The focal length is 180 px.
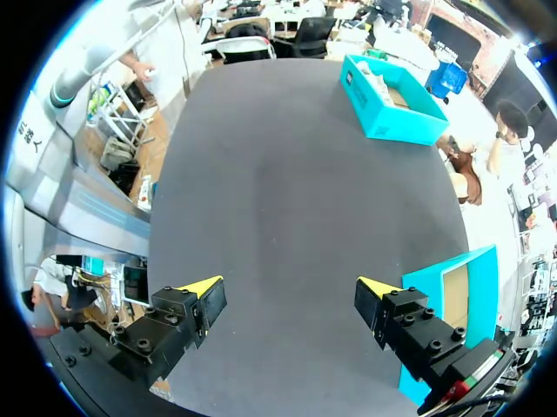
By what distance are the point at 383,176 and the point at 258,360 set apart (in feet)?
1.84

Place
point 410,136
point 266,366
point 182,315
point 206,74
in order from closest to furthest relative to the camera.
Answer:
point 182,315, point 266,366, point 410,136, point 206,74

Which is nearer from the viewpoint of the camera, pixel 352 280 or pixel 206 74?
pixel 352 280

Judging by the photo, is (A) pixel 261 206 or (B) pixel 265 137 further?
(B) pixel 265 137

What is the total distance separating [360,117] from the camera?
51.1cm

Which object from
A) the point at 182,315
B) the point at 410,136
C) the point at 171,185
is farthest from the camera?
the point at 410,136

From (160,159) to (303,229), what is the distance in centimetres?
166.0

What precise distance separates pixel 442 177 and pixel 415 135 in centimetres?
17.8

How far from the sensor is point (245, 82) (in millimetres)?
595

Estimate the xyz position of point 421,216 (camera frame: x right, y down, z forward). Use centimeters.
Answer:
(36.8, 0.8, 42.0)

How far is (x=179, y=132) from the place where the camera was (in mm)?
504

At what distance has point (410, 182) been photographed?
453 mm

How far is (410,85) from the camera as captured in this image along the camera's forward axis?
0.51 metres

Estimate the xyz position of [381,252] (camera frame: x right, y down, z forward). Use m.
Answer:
(0.215, 0.092, 0.390)

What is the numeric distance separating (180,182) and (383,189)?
55.5 centimetres

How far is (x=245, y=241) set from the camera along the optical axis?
394 millimetres

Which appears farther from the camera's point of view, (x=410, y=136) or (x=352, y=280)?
(x=410, y=136)

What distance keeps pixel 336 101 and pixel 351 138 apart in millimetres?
190

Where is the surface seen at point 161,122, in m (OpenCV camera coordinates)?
(-1.476, -1.040, 1.517)

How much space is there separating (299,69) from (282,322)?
0.93m

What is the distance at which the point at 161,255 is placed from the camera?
37.4 cm

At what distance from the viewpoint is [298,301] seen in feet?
1.17

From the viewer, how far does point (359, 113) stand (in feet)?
1.68
